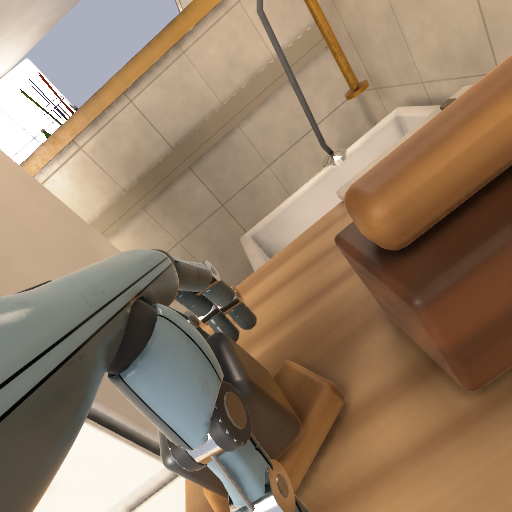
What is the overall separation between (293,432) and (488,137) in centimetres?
17.0

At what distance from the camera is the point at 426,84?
1.102 meters

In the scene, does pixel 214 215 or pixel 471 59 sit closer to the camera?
pixel 471 59

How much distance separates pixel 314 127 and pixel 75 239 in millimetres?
828

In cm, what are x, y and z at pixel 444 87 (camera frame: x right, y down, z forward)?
(61.9, -55.4, 104.2)

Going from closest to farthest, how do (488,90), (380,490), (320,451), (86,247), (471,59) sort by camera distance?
(488,90) → (380,490) → (320,451) → (86,247) → (471,59)

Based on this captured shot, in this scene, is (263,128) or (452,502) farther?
(263,128)

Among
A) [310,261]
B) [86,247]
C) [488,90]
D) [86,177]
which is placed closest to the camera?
[488,90]

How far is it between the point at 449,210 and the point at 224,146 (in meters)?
1.461

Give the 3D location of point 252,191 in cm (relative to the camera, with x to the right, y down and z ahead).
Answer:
(-1.8, -32.8, 161.1)

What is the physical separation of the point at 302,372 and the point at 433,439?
80 millimetres

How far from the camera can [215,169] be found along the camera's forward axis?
1.529 meters

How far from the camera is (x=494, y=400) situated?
0.156 metres

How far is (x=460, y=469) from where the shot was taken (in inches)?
5.75

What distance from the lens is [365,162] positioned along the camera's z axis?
1283 millimetres

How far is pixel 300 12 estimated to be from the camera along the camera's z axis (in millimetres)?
1345

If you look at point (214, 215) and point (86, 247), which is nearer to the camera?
point (86, 247)

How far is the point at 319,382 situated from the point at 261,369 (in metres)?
0.037

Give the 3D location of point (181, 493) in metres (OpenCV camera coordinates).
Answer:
(-0.128, 0.410, 0.547)

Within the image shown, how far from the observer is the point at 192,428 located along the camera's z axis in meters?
0.104

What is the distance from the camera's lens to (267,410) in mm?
164

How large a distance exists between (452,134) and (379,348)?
5.52 inches

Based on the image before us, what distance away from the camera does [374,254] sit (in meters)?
0.161
